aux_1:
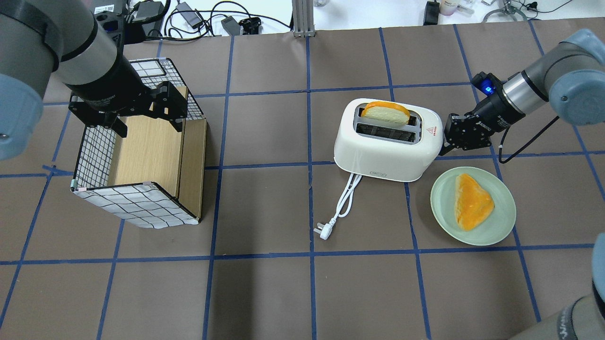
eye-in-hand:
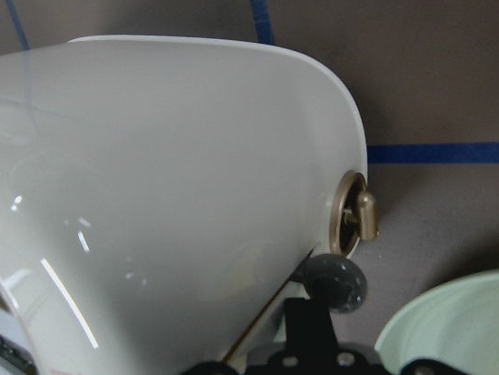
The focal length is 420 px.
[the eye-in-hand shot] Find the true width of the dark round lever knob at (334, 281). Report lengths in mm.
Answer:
26 millimeters
